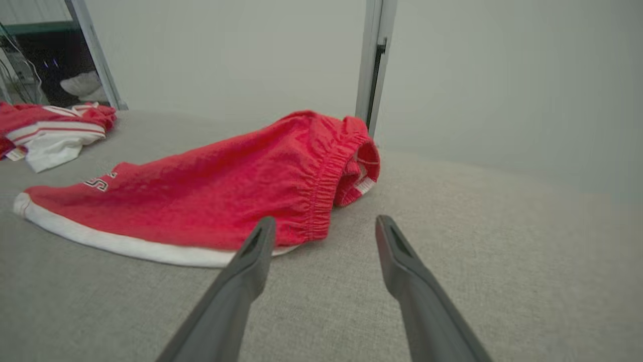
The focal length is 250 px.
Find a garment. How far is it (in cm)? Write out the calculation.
Position in the image: (173, 210)
Edges: (78, 242), (378, 157)
Span in the image = √((378 − 78)² + (242 − 157)²) = 312 px
Real span ≈ 28.5 cm
Depth = focal length × real span / span in the image = 250 × 28.5 / 312 = 22.8 cm
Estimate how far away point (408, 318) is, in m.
0.072
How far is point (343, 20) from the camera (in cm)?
60.4
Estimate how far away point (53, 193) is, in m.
0.221
